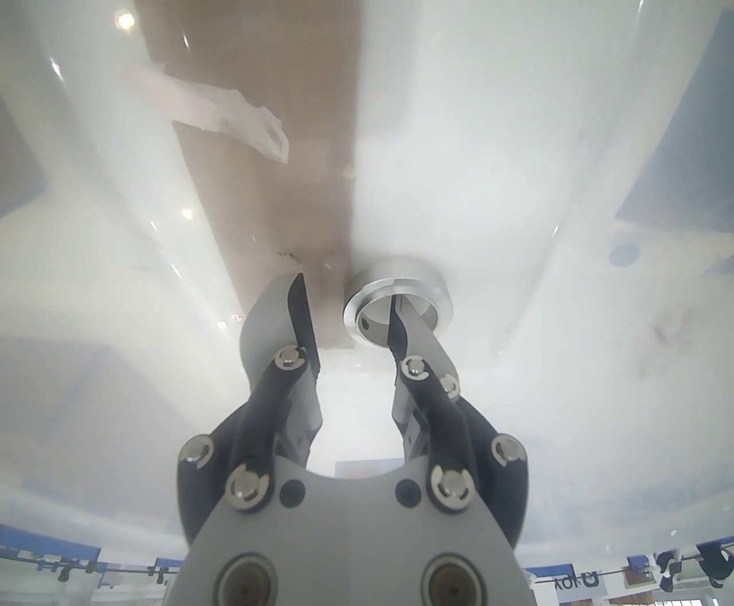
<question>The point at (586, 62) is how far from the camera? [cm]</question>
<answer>Approximately 7.2 cm.</answer>
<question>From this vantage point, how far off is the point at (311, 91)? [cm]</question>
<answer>Somewhere near 8.3 cm.</answer>
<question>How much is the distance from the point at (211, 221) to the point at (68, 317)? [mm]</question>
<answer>Roughly 131 mm in a straight line.</answer>
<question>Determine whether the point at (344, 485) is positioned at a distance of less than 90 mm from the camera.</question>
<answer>Yes</answer>
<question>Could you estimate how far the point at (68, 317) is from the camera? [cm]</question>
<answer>Looks like 15.8 cm.</answer>
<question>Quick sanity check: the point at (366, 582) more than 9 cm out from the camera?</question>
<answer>No</answer>
